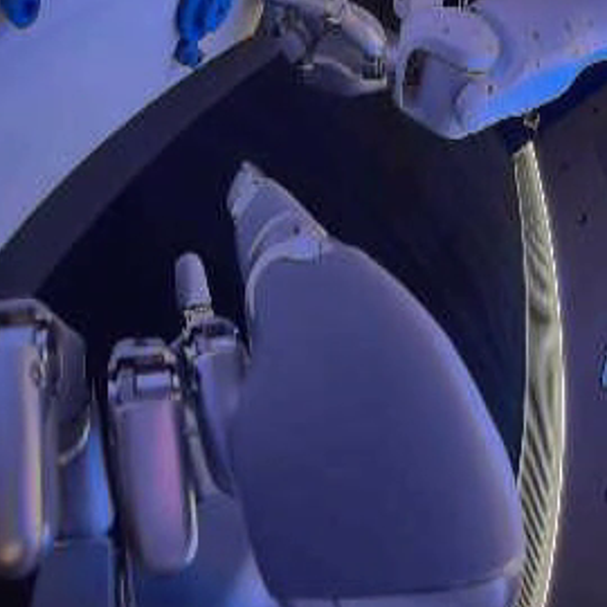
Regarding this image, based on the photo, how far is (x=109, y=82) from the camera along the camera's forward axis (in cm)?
16.5

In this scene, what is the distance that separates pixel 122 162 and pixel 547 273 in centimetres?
196.8

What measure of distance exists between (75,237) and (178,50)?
18.3 cm

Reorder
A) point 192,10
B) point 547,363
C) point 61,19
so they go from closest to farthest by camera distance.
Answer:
point 61,19
point 192,10
point 547,363

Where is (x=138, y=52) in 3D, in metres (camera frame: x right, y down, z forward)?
(-0.118, -0.149, 0.173)

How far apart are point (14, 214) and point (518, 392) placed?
1603mm

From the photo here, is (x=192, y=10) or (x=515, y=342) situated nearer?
(x=192, y=10)

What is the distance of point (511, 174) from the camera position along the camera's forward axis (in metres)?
1.904

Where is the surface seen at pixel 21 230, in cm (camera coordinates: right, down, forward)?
(-21.1, -4.6, 16.5)

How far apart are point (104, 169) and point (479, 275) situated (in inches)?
55.13

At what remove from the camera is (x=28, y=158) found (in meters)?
0.130

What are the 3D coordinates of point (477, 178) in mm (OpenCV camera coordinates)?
(1004, -572, 1541)

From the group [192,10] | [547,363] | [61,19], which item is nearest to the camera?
[61,19]

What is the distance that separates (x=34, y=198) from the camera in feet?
0.516

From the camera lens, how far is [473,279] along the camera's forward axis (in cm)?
120.5

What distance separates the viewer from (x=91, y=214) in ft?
0.871

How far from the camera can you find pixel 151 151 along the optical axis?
0.318 m

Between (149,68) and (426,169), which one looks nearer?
(149,68)

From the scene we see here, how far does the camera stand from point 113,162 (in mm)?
253

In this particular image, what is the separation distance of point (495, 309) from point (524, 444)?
19.95 inches

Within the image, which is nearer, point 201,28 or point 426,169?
point 201,28

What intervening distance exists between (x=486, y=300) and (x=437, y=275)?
348 mm

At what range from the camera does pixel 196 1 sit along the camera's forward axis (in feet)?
0.578
